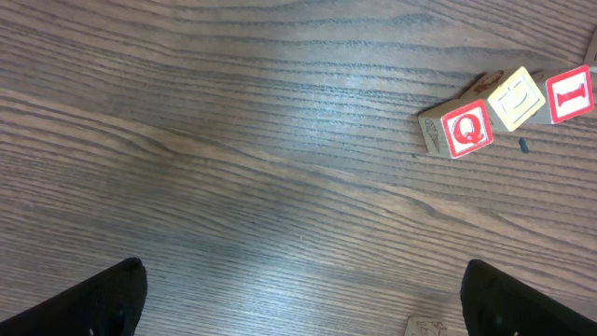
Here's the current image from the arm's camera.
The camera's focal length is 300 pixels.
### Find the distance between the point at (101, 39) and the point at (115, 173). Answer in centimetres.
The real-world distance between the point at (101, 39) and the point at (115, 173) is approximately 8.5 centimetres.

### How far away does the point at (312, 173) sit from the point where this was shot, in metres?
The point at (312, 173) has a depth from the camera of 0.217 metres.

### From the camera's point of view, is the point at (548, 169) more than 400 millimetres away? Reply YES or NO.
NO

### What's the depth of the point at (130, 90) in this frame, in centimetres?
The estimated depth of the point at (130, 90) from the camera is 19.4 centimetres.

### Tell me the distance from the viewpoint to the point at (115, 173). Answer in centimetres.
The point at (115, 173) sits 20.3 centimetres from the camera.

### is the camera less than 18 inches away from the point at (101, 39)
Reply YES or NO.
YES

